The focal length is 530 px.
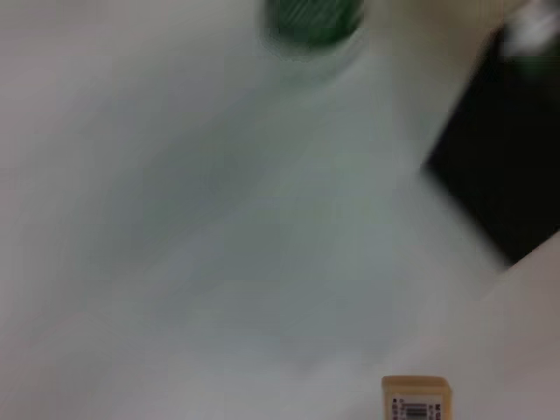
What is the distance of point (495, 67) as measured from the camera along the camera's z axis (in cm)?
21.0

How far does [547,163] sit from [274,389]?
16.1cm

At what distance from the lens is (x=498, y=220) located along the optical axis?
0.266m

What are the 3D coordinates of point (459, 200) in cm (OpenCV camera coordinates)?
(9.3, -0.6, 28.5)

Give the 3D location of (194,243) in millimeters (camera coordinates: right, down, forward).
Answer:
(-50, 18, 288)

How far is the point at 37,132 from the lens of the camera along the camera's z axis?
1.027 feet

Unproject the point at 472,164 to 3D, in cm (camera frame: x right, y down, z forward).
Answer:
(9.0, -2.3, 25.8)

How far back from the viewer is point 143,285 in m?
0.282

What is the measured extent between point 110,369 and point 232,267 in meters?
0.079

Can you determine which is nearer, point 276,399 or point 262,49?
point 276,399

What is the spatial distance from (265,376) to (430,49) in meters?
0.210

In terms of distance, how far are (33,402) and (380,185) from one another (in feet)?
0.688

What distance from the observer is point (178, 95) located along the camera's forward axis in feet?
1.040

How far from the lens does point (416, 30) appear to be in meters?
0.322

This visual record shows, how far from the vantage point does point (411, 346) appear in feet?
0.873

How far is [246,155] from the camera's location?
30.3 cm

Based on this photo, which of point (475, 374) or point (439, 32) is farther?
point (439, 32)

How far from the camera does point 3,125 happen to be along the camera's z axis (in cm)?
31.5

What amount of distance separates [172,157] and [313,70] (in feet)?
0.323

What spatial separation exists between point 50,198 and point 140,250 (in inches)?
2.43

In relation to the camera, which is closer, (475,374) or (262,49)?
(475,374)
